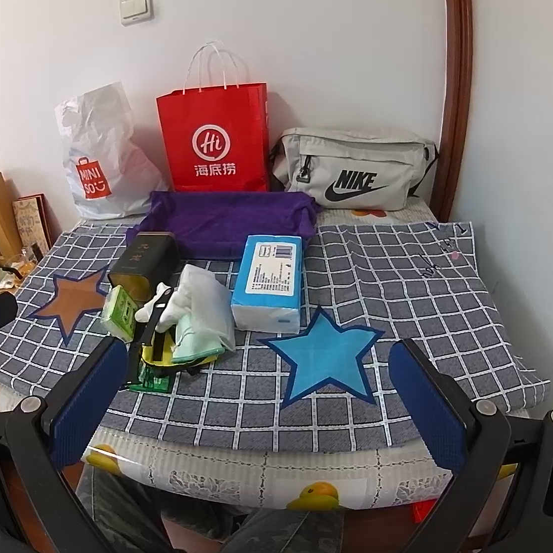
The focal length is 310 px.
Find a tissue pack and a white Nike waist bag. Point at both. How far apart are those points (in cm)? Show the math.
Tissue pack: pixel (267, 295), depth: about 40.1 cm
White Nike waist bag: pixel (345, 169), depth: about 63.5 cm
Offset across the image: about 29.5 cm
Depth offset = 63.5 - 40.1 = 23.4 cm
Total distance = sqrt(offset across the image^2 + depth offset^2) = sqrt(29.5^2 + 23.4^2) = 37.7 cm
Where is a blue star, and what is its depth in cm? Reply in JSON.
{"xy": [328, 353], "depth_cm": 37.7}
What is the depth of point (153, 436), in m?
0.290
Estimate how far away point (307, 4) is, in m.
0.541
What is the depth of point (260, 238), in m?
0.504
